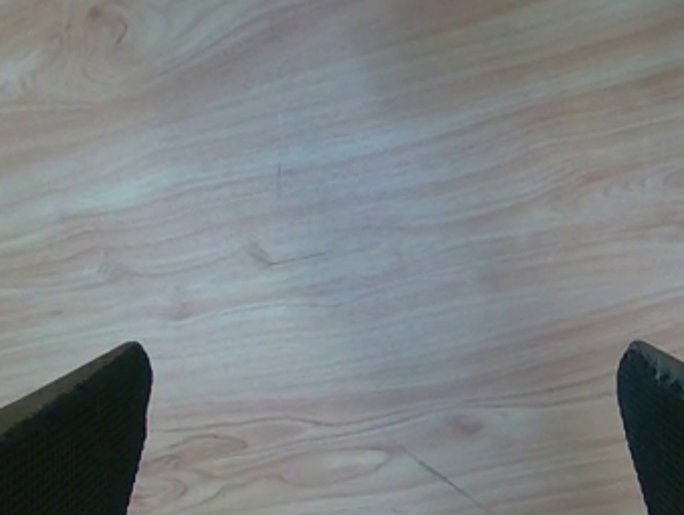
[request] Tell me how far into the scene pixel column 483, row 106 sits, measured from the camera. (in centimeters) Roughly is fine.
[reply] Roughly 19 cm.
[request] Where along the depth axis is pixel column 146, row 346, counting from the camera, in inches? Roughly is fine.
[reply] Estimated at 10 in.
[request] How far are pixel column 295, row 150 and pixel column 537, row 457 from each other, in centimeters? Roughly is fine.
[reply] 12 cm or so.
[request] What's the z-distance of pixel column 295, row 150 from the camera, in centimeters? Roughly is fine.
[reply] I'd say 22 cm.
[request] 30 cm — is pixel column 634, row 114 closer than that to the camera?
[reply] yes
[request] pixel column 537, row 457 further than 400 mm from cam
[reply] no
